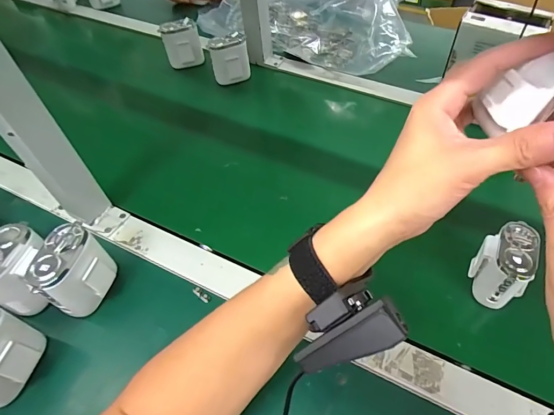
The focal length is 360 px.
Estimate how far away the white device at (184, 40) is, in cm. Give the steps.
Opposite edges: (175, 20), (188, 67)
Physical size ≈ 9.6 cm
Size in pixels = √((188 − 175)² + (67 − 20)²) = 49 px
Distance = focal length × physical size / size in pixels = 360 × 9.6 / 49 = 70.5 cm
